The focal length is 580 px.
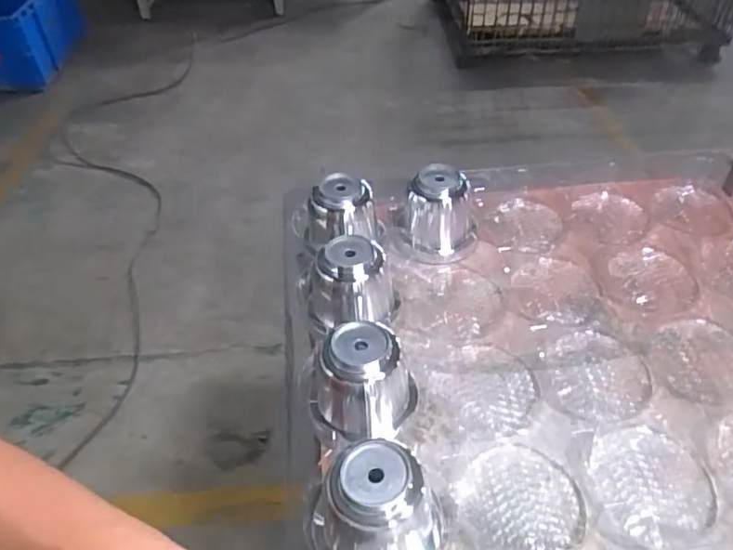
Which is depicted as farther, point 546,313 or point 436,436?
point 546,313

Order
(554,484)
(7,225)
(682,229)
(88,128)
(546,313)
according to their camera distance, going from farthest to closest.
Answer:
(88,128) → (7,225) → (682,229) → (546,313) → (554,484)

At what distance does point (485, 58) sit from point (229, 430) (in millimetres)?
2044

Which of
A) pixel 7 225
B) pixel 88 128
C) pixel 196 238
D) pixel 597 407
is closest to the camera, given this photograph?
pixel 597 407

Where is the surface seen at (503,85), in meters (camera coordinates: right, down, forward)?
(0.617, -0.856, 2.575)

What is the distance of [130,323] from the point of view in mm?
1643

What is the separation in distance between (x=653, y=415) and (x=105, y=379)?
1.326 meters

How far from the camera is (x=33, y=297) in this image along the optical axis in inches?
70.69

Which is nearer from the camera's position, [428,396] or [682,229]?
[428,396]

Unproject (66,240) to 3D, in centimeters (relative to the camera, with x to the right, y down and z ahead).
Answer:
(-95.9, -11.2, 195.2)

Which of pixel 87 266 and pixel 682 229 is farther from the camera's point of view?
pixel 87 266

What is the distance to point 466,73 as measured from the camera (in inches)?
100.74

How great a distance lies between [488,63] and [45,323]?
201.9 cm

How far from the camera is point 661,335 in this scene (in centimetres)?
54.8

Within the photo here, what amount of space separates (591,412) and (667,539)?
4.40 inches

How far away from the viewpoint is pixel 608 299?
583mm

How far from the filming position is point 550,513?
42.4 cm

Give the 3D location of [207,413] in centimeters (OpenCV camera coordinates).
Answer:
(-35.9, 31.6, 135.8)

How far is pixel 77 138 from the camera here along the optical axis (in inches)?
94.12

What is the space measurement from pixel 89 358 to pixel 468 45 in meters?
2.089

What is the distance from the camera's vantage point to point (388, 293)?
0.545m

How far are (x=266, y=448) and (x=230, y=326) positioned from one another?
1.179ft

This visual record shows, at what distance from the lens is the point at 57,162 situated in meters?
2.292
